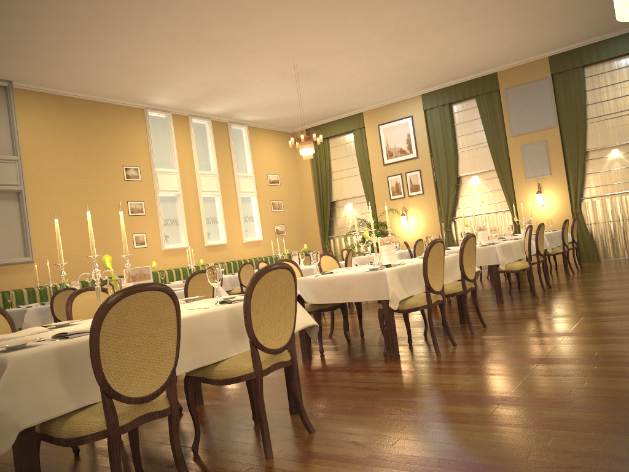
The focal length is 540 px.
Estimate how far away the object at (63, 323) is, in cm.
309.5
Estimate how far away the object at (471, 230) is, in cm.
800.3
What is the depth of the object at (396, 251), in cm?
512.1
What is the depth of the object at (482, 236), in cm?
795.9
